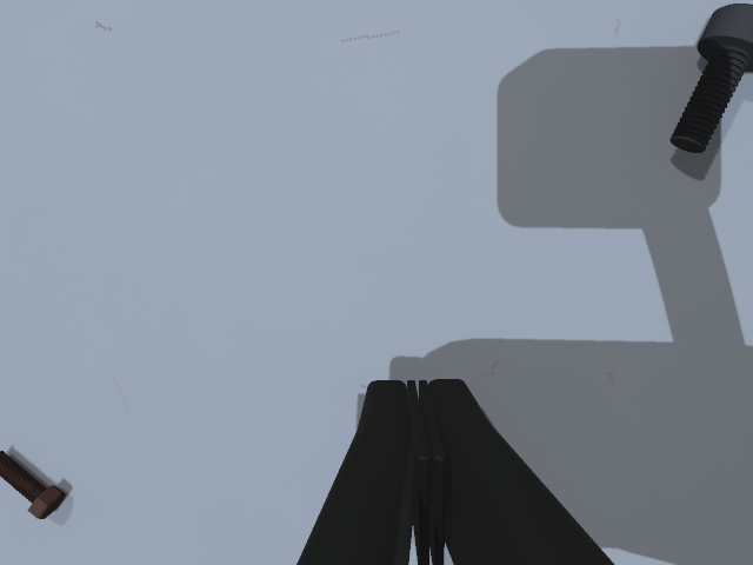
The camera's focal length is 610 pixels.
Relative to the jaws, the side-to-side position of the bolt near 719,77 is 66 millimetres to the right.
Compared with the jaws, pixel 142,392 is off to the left.
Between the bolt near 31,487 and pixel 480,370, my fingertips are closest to pixel 480,370.
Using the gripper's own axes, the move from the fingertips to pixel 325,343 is 22 millimetres to the left, 13 millimetres up and 21 millimetres forward.
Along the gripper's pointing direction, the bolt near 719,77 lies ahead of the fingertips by 12 millimetres.
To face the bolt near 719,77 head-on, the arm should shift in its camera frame up.
